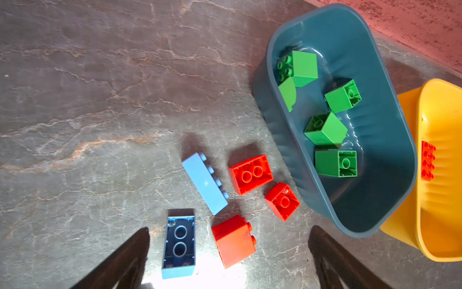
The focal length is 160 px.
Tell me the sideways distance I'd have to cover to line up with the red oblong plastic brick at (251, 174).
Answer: right: 1.1 in
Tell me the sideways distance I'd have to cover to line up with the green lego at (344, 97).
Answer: right: 6.6 in
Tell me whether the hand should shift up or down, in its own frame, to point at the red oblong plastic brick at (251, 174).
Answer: down
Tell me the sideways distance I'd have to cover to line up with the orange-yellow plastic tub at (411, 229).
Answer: right: 9.8 in
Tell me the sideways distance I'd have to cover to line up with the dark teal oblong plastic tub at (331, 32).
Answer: right: 5.7 in
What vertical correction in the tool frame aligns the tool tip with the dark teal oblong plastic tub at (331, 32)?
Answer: up: 4.5 in
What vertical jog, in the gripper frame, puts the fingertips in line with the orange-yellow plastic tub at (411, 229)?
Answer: down: 4.3 in
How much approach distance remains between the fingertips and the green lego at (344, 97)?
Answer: approximately 6.8 in
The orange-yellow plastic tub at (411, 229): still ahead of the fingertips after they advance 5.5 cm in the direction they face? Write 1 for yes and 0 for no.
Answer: 1
